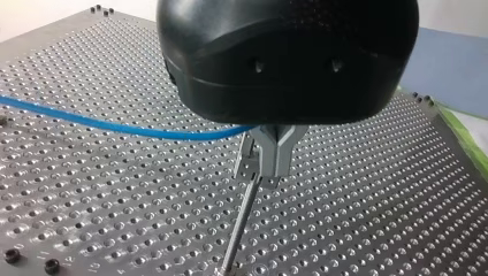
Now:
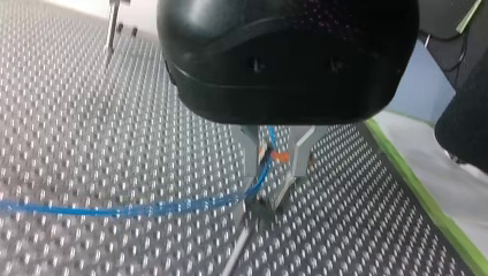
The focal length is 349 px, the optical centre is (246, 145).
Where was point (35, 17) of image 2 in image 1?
[127, 27]
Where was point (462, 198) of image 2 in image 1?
out of view
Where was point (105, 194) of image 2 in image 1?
[149, 166]
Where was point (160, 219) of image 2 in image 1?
[195, 192]
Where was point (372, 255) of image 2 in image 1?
[427, 260]
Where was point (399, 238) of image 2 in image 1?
[469, 248]
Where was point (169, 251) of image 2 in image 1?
[196, 219]
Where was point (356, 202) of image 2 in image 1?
[419, 205]
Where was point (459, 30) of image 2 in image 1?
out of view
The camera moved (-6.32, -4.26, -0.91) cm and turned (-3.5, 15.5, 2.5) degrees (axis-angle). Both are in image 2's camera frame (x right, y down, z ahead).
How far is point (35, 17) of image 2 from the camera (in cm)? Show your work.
In image 1: (127, 27)
Lens distortion: small
With the camera's turn undone = (127, 27) rotated by (3.5, -15.5, -2.5) degrees = (-4, -9)
Parallax in x = -4 - 35 = -39 px
Pixels from centre = -4 - 246 = -250 px
Depth = (focal length * move right - pixels from centre * move ahead) / parallax = (349 * (-6.32) - (-250) * (-0.91)) / (-39) = (-2205.68 - 227.5) / (-39) = -2433.18 / (-39) = 62.4 cm
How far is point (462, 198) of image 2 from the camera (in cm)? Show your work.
In image 1: out of view, so can't triangulate
Estimated depth ≈ 66.1 cm
